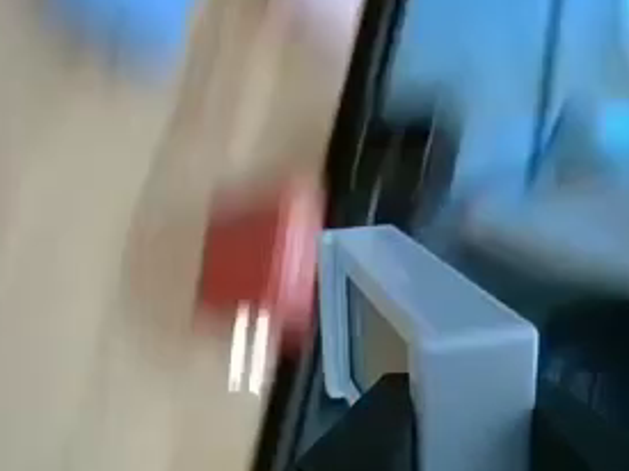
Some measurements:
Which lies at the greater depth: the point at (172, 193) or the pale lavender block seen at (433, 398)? the point at (172, 193)
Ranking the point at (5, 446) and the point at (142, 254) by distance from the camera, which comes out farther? the point at (142, 254)
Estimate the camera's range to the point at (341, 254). about 5.6 inches
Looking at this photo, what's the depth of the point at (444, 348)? about 3.4 inches
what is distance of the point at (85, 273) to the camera about 11.2 inches
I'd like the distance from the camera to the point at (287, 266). about 11.7 inches
